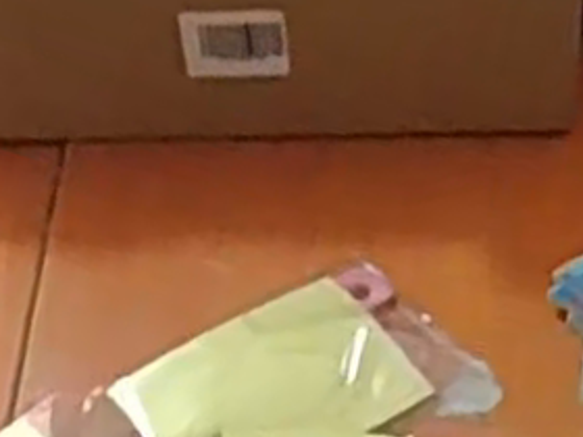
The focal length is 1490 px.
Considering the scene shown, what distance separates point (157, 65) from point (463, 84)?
0.118m

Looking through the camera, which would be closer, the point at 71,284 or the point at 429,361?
the point at 429,361

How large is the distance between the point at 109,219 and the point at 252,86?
0.076 m

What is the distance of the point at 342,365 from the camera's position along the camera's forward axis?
49.4 cm

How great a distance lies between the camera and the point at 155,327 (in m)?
0.544

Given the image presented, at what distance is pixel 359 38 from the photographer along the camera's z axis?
0.559 m

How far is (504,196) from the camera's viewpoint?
1.865ft

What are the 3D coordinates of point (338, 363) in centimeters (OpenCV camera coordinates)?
(1.6, 4.8, 49.4)

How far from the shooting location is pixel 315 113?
23.04 inches

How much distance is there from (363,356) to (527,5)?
0.149m

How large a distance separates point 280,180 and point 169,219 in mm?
47

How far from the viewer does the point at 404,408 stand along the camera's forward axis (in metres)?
0.487

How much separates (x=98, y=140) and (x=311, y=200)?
9.3 cm

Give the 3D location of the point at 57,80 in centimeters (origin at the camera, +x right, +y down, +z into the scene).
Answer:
(-9.3, -5.5, 58.8)

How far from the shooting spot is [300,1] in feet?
1.819

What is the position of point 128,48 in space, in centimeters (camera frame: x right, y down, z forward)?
(-6.3, -6.6, 57.8)

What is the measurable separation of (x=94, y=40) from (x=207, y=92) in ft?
0.158

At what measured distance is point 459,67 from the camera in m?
0.564

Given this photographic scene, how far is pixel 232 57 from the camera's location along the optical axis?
1.884 ft

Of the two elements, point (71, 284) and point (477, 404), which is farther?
point (71, 284)

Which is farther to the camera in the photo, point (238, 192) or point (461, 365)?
point (238, 192)
